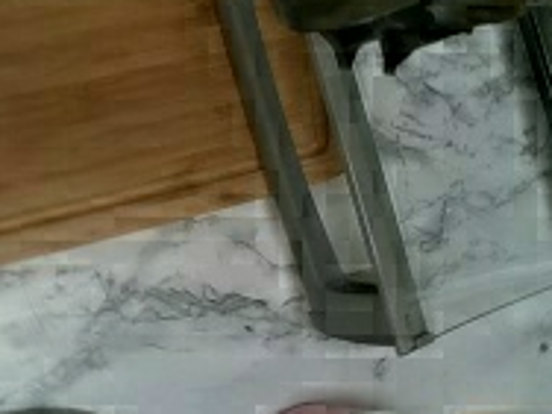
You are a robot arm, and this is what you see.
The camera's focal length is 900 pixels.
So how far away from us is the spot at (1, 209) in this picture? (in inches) Looks like 17.8 in.
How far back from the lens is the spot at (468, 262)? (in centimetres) Roughly 55.1 cm.
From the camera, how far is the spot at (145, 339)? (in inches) I'd estimate 19.2 in.
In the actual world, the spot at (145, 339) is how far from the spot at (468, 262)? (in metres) 0.199 m or so.
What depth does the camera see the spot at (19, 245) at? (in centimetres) The spot at (19, 245) sits about 45.4 cm away.
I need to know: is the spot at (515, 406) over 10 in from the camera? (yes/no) yes
